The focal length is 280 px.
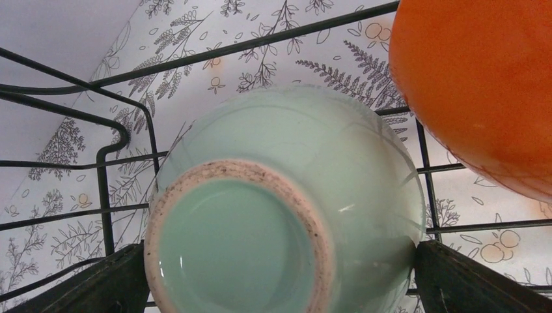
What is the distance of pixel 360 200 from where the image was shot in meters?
0.086

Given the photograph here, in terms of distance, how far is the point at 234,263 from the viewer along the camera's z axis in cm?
8.2

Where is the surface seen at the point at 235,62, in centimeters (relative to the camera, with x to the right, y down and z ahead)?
(-2.5, -5.6, 16.9)

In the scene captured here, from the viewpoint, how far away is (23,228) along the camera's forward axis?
0.203 meters

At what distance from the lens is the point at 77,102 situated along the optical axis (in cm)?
19.5

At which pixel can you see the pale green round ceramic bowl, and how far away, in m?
[280,222], 0.076 m

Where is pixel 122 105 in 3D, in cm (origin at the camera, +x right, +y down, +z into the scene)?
(-10.3, -3.3, 18.6)

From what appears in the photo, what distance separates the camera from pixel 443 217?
0.457 feet

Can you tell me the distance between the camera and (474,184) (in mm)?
137

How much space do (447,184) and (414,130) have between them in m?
0.031

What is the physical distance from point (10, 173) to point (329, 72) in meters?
0.240

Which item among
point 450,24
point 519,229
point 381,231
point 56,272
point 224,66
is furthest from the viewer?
point 56,272

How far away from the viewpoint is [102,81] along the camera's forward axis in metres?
0.190

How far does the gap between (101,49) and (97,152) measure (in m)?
0.071

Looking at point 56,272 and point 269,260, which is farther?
point 56,272

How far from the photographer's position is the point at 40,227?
0.199 metres

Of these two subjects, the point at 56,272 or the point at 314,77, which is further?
the point at 56,272

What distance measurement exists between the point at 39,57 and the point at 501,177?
27.6cm
